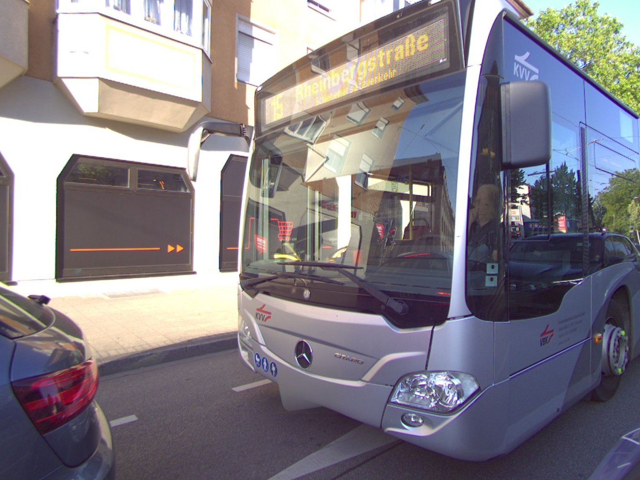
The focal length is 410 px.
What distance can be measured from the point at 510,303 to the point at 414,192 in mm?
3497

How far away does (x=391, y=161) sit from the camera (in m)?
2.89

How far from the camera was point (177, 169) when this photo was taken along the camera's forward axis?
9576 mm

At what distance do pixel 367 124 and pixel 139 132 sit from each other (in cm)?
739

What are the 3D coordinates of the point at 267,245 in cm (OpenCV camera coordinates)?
(-54, 5, 423)

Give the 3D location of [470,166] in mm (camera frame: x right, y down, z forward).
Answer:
(813, -385, 2281)

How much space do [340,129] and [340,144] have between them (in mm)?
150

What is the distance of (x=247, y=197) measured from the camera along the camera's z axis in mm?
3912

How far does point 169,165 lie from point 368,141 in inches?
298

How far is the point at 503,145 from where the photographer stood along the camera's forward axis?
2347 millimetres

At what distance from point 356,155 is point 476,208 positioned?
1197 mm

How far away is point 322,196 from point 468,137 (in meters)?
2.58

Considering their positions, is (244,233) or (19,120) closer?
(244,233)

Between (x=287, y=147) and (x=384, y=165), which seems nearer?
(x=384, y=165)

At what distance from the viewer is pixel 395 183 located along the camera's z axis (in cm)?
359

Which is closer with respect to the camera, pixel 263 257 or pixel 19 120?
pixel 263 257

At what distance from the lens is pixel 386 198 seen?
11.9 ft

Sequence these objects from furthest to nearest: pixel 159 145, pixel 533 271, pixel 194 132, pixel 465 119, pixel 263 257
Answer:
pixel 159 145 → pixel 263 257 → pixel 194 132 → pixel 533 271 → pixel 465 119

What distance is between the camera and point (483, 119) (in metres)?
2.48

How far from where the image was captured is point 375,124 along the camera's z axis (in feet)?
10.1

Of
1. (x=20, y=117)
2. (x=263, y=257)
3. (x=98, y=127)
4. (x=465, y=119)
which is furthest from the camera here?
(x=98, y=127)

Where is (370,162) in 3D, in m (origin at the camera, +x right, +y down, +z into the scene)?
(0.37, -0.54, 3.01)

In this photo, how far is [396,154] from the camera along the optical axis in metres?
2.87
